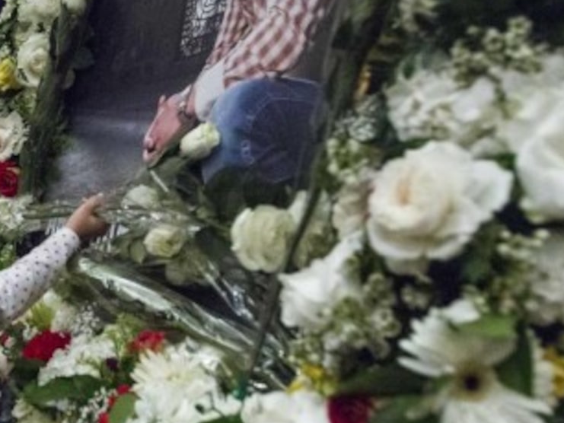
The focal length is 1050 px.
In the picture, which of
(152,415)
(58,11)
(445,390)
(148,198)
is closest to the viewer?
(445,390)

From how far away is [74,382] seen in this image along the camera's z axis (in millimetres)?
1536

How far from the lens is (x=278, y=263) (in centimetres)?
125

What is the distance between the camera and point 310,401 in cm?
108

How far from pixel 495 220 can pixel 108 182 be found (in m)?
1.05

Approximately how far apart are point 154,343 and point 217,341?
13 cm

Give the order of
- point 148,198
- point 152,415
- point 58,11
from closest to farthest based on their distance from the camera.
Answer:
point 152,415, point 148,198, point 58,11

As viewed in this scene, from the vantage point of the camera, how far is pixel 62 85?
213cm

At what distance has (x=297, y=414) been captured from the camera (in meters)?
1.09

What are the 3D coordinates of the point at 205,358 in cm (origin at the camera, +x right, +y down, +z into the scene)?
(-10, 20, 141)

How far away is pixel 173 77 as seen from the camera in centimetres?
180

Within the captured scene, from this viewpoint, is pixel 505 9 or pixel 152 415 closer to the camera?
pixel 505 9

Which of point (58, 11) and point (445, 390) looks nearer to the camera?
point (445, 390)

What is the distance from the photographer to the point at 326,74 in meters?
1.15

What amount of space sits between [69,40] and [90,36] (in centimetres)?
5

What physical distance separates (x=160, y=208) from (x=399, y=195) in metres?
0.69

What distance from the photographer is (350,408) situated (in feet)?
3.47

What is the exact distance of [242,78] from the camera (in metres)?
1.55

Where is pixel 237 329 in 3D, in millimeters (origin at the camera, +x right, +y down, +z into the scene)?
(-61, 161, 1424)

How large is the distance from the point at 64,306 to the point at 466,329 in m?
1.03

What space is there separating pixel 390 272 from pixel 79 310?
888mm

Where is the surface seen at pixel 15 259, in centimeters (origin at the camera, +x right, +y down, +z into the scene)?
(-54, 10, 207)

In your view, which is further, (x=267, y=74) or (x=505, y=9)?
(x=267, y=74)
